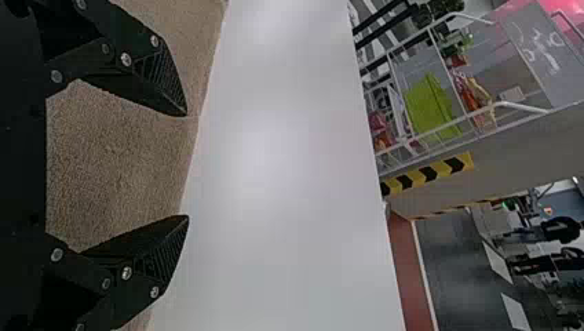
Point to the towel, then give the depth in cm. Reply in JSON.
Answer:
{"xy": [124, 166], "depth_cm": 21.3}

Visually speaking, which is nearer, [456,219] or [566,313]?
[456,219]

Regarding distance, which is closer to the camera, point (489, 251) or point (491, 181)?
point (491, 181)

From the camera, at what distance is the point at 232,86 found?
1.135 ft

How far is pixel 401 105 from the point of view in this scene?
2.332m

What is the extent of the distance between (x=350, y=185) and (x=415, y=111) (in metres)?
1.441

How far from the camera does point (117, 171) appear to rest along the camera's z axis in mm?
208

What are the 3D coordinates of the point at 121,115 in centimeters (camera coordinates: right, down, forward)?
(-13.0, -3.7, 22.2)

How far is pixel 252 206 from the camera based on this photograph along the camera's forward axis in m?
0.301

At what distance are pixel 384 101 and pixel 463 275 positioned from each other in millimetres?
2941

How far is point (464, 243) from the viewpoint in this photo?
476.1 cm

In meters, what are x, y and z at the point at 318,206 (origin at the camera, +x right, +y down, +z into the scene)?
(0.029, 0.055, 0.391)

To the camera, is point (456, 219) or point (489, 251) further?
point (489, 251)

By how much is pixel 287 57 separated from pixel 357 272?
13.39 inches

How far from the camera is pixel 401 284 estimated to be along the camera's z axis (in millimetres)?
2494

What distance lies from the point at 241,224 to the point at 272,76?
0.744 ft

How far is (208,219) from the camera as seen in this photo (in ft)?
0.841

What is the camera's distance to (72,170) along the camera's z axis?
18.7cm
